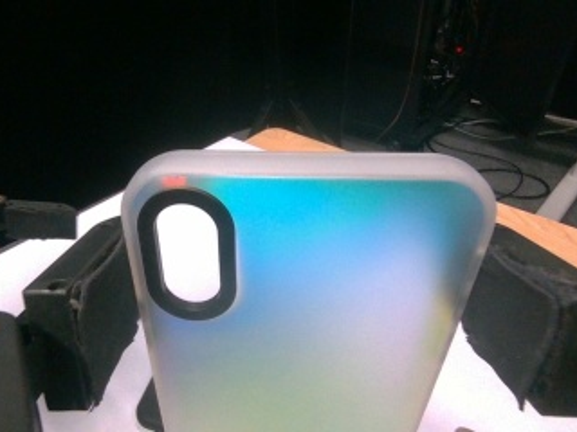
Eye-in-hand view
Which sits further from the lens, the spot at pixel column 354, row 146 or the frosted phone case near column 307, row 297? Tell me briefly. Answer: the spot at pixel column 354, row 146
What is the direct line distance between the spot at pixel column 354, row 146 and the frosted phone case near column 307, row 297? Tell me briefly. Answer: Around 5.6 feet, point to point.
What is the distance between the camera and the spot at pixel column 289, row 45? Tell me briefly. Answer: I'd estimate 4.7 feet.
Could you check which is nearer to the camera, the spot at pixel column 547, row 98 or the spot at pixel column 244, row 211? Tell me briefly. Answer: It looks like the spot at pixel column 244, row 211 is nearer.
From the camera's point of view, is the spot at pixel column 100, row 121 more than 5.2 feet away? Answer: No.
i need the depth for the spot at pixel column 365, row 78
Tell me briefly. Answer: 4.8 feet or so.
